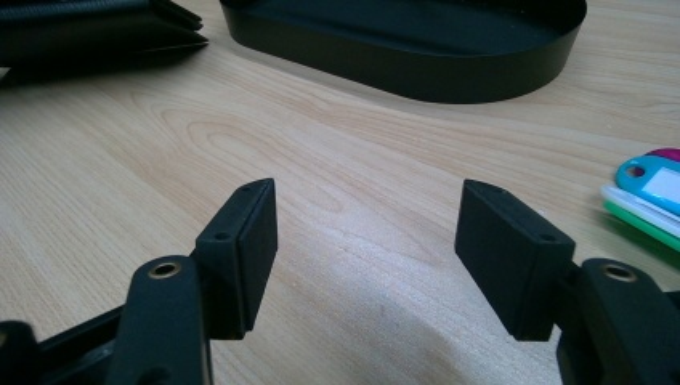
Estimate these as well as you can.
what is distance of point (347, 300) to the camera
5 inches
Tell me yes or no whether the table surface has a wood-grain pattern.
Yes, it has a light wood grain.
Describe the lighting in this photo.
The lighting is soft and fairly dim, with a pale sheen on the tabletop.
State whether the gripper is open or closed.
The gripper is open, with a clear gap between its two black fingers.
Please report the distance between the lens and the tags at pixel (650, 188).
6 inches
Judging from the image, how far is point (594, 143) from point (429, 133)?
3 inches
